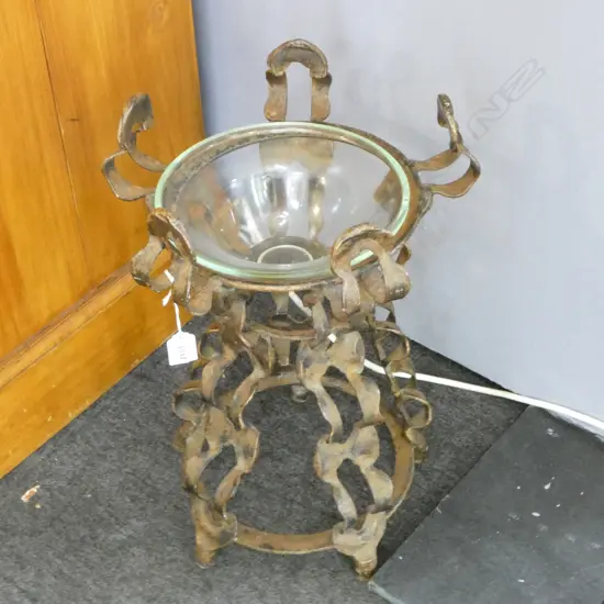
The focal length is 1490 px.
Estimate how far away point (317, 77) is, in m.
1.593
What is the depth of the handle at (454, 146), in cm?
158.1
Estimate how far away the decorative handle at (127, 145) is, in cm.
154.7
